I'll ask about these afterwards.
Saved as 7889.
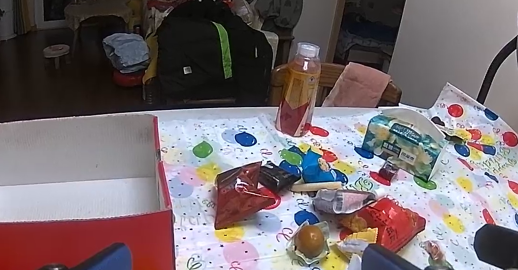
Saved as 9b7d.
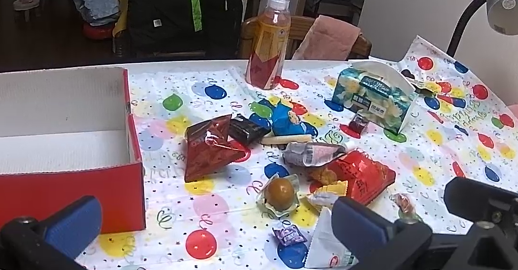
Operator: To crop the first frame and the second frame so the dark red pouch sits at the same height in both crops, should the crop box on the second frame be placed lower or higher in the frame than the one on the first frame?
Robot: higher
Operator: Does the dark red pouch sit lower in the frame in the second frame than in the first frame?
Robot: no
